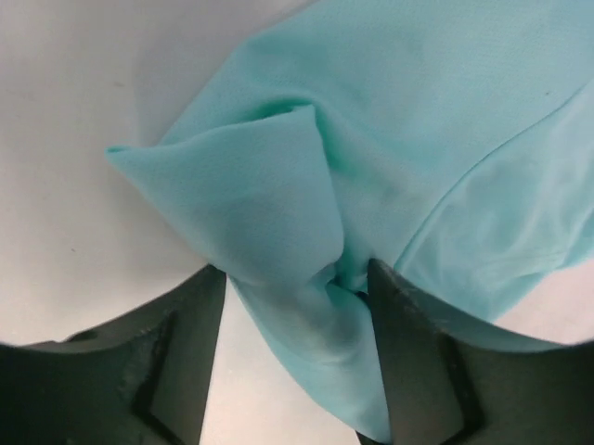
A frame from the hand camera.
Tool tip moves 8.8 centimetres along its heading. Still short of the blue cloth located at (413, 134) afterwards? True or false?
False.

Is the closest approach of the TCP's axis to the blue cloth within 3 centimetres? True or false?
False.

